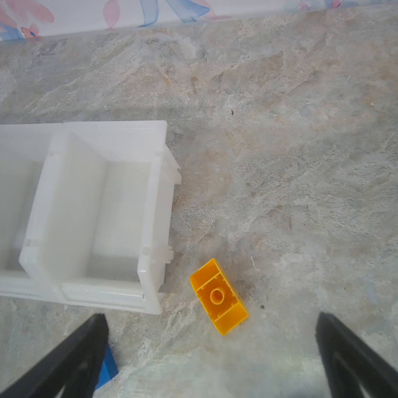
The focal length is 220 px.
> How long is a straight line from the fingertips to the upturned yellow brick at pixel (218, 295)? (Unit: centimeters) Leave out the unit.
12.8
